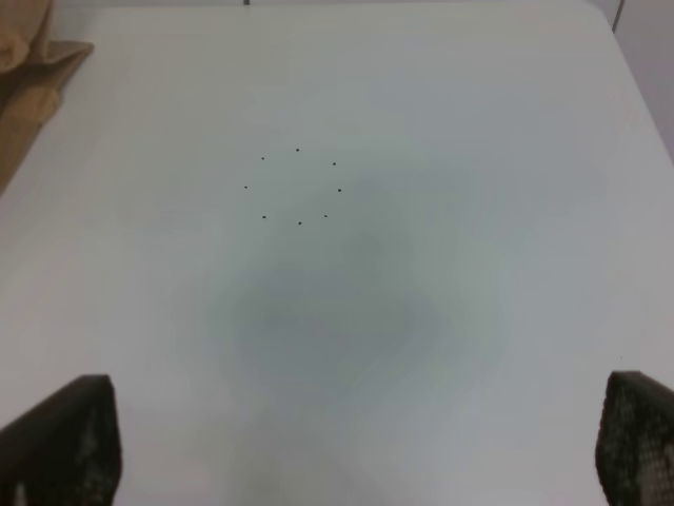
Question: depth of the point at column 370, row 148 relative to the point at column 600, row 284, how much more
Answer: approx. 9.1cm

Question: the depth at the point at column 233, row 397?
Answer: approx. 40.9cm

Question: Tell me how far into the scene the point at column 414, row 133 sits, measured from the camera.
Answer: approx. 57.4cm

